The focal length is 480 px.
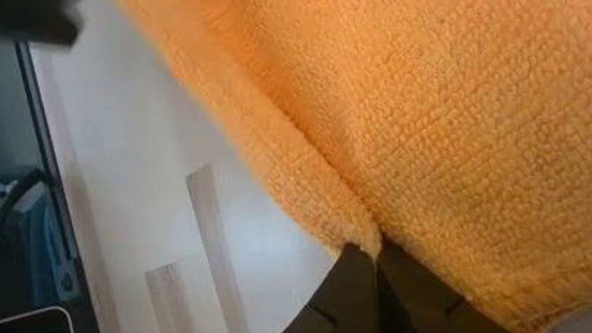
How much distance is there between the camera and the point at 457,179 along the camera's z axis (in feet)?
0.307

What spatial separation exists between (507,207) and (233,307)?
0.092 metres

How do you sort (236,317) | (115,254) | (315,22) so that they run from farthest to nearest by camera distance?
(115,254)
(236,317)
(315,22)

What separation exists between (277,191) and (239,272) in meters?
0.038

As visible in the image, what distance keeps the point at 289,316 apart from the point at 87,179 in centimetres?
12.2

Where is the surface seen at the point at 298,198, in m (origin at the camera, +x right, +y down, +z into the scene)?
(0.001, 0.008, 0.115)

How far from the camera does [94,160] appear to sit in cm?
20.0

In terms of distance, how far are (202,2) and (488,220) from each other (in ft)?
0.331

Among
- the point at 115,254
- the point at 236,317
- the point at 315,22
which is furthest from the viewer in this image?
the point at 115,254

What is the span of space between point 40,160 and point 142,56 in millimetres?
108

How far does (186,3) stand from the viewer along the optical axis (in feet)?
0.470

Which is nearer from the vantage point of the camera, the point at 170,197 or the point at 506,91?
the point at 506,91

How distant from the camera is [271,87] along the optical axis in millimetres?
127

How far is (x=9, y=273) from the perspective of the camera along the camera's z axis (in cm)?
20.8

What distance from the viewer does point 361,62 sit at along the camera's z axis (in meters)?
0.108

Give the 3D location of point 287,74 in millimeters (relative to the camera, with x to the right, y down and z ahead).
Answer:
(-2, -24, 124)

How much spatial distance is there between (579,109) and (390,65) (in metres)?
0.039

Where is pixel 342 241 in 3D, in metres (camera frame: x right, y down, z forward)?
(0.011, 0.017, 0.109)

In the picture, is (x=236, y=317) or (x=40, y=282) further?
(x=40, y=282)

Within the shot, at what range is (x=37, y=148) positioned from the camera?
0.787 feet

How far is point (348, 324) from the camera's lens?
6.7 cm

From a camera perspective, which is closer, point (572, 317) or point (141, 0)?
point (572, 317)

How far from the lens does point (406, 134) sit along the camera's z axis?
100 mm
